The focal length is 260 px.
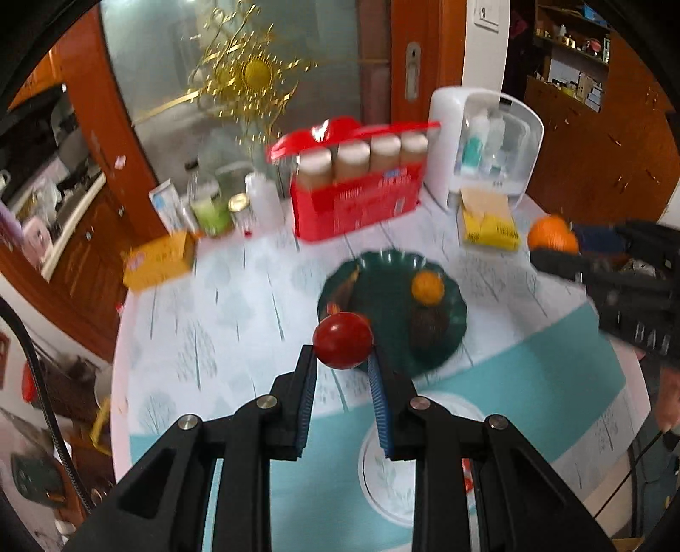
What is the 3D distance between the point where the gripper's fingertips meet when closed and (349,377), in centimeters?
25.7

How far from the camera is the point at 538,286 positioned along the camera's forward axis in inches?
16.97

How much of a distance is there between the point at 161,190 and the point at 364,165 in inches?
18.30

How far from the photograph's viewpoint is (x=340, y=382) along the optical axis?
0.364 m

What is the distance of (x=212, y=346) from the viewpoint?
0.405 meters

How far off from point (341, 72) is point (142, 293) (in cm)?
68.4

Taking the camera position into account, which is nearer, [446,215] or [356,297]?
[356,297]

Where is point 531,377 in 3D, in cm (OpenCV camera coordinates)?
(32.3, 15.0, 33.2)

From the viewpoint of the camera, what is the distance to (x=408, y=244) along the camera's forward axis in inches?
20.18

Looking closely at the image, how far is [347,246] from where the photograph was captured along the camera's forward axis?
0.518 m

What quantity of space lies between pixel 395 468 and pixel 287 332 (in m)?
0.269

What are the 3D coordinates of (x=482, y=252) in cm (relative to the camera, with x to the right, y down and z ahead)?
(30.4, -7.5, 49.0)

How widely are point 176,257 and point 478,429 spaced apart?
1.879 ft

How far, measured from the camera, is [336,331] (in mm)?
109

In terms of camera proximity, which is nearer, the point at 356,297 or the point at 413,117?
the point at 356,297

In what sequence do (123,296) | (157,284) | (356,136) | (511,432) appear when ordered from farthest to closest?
(123,296) > (157,284) > (356,136) > (511,432)

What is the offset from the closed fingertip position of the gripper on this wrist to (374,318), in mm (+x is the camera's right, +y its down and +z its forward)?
(58, 14, 284)

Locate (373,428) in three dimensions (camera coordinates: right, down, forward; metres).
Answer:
(0.049, 0.194, 0.322)

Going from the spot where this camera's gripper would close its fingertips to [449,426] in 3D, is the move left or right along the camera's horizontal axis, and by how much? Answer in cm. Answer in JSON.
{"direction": "right", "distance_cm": 3.2}

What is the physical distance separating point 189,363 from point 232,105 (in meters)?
0.523

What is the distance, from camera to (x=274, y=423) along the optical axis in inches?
2.77

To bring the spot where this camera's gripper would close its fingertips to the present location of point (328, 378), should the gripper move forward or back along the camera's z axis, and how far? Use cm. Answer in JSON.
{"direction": "forward", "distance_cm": 23.8}

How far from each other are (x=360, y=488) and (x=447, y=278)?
1.188 feet

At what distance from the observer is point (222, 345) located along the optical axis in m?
0.407

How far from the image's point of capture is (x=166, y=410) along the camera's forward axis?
1.103 feet

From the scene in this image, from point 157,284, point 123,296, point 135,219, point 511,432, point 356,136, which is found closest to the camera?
point 511,432

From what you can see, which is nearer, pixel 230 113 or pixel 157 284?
pixel 230 113
